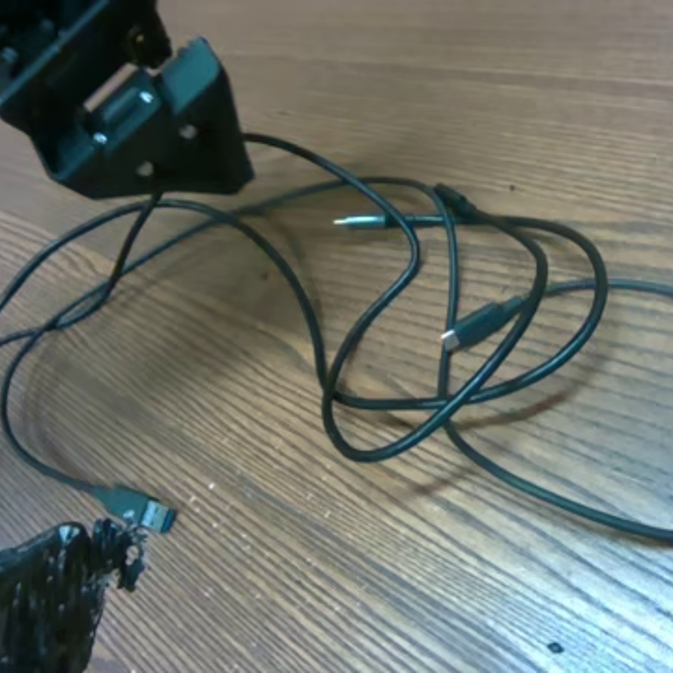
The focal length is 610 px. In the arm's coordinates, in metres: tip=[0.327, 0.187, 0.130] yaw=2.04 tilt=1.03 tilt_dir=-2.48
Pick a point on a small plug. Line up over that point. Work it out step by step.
Small plug: pixel (131, 505)
Going straight down, the gripper lands at: (534, 648)
Error right in the picture ≈ -0.190 m
Error up in the picture ≈ 0.066 m
Picture right, in the arm's axes = (cos(yaw), sin(yaw)) = (cos(2.04), sin(2.04)) = (-0.452, 0.892)
Picture up, in the arm's axes = (-sin(yaw), cos(yaw)) = (-0.892, -0.452)
Move = error right × picture right + error up × picture up = -0.190 × (-0.452, 0.892) + 0.066 × (-0.892, -0.452) = (0.027, -0.199) m
Target = tip + move = (0.327, 0.187) + (0.027, -0.199) = (0.354, -0.012) m
Distance to move = √(0.027² + (-0.199)²) = 0.201 m
Lined up before moving (within 0.02 m)? 0.201 ≥ 0.02, so no
